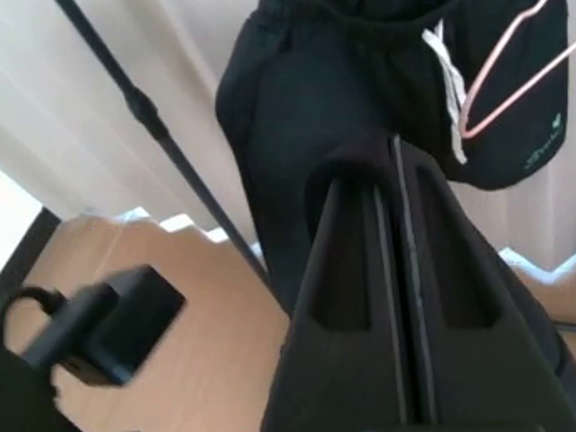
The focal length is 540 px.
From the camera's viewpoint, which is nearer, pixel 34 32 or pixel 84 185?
pixel 34 32

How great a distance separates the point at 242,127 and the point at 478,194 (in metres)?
0.773

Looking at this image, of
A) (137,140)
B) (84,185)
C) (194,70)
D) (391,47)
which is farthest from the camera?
(84,185)

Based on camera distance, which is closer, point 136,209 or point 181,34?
point 181,34

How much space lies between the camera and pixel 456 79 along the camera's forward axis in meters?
0.506

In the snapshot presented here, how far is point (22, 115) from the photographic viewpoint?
145.9cm

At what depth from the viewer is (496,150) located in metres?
0.755

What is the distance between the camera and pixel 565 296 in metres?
1.295

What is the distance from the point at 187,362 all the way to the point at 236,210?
0.439 meters

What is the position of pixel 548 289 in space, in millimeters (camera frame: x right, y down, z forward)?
(651, 184, 1317)

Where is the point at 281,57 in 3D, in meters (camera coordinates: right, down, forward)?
(-0.005, -0.138, 0.471)

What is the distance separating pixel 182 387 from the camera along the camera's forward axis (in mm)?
1521

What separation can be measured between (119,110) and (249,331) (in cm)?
67.8

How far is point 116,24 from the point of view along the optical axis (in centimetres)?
105.2

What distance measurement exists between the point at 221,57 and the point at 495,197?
64.5 cm

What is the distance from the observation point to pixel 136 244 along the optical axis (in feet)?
6.194

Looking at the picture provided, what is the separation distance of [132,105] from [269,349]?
2.817ft

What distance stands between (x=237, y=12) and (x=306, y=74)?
47.6 cm

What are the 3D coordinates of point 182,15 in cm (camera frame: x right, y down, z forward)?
(-17.5, -33.7, 91.8)

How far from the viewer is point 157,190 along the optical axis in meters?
1.681

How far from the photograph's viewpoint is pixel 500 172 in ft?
2.568

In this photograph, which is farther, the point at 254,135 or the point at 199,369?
the point at 199,369

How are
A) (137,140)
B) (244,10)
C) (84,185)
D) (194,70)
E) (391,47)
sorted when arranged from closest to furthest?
(391,47), (244,10), (194,70), (137,140), (84,185)
